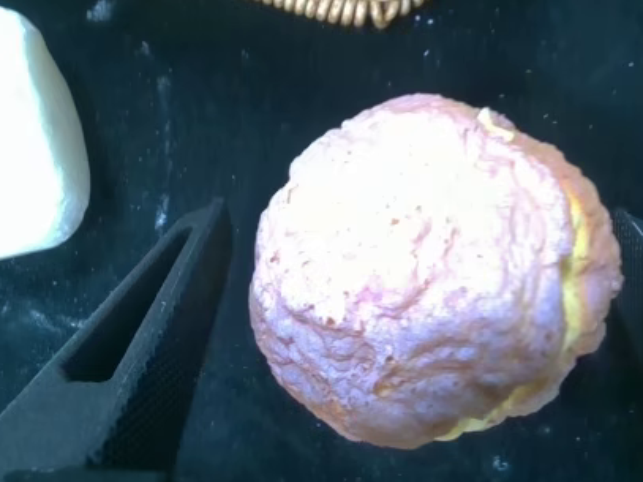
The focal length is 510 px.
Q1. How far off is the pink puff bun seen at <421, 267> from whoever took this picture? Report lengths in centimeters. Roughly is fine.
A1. 8cm

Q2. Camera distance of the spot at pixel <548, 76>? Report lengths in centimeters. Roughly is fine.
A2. 13cm

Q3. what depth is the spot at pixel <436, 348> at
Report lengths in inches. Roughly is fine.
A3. 3in

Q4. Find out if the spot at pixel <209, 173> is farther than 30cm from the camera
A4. no

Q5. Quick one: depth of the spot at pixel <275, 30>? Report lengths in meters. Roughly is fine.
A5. 0.14m

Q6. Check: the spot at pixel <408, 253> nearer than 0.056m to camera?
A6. no

